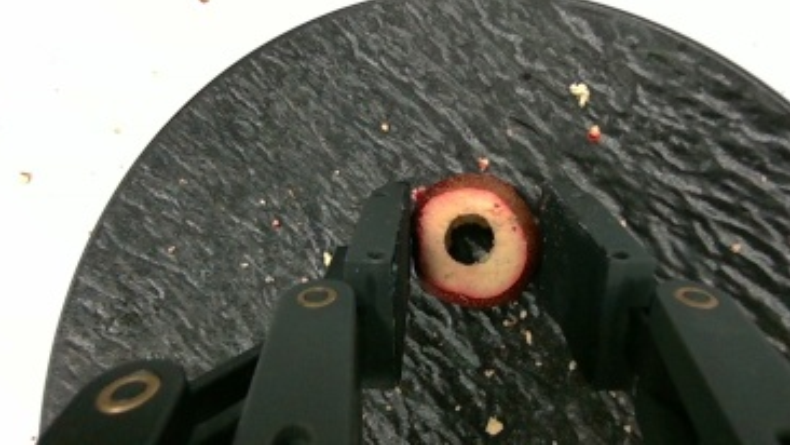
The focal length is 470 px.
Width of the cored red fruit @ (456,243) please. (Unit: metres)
Around 0.022 metres.

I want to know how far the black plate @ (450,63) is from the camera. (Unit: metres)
Around 0.120 metres.

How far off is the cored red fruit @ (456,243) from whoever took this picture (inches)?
Around 3.6 inches.

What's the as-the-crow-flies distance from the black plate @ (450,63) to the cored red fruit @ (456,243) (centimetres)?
Around 5.0 centimetres.

